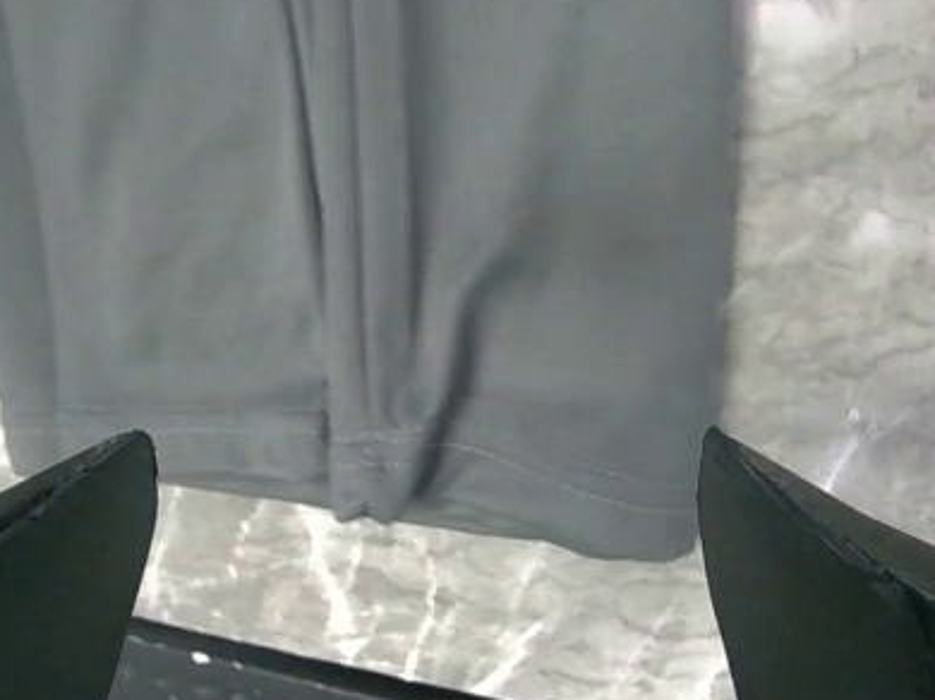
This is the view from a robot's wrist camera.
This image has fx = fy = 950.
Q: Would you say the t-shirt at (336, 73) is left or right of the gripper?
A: Left.
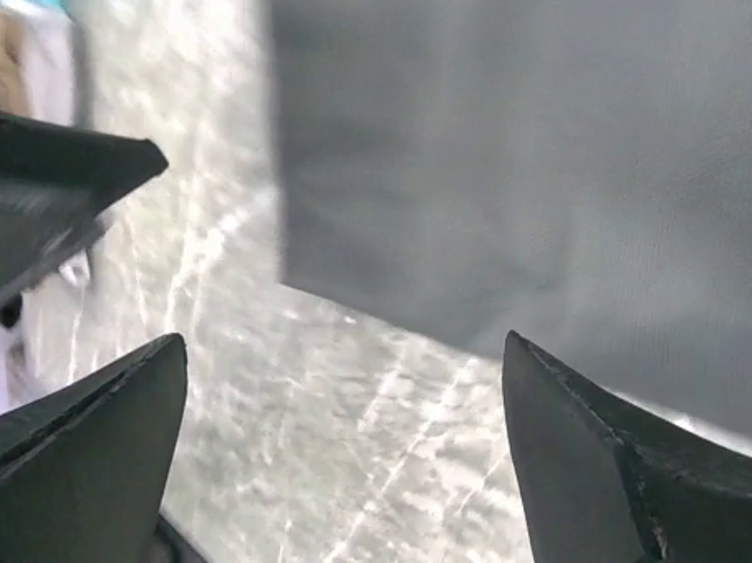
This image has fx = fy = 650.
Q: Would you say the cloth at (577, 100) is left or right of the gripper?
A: Right.
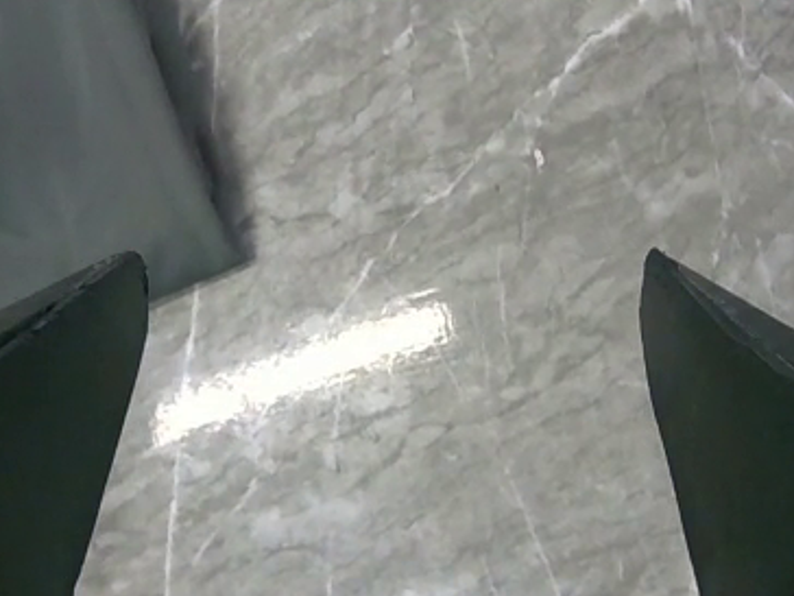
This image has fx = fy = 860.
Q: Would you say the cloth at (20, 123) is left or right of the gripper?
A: Left.
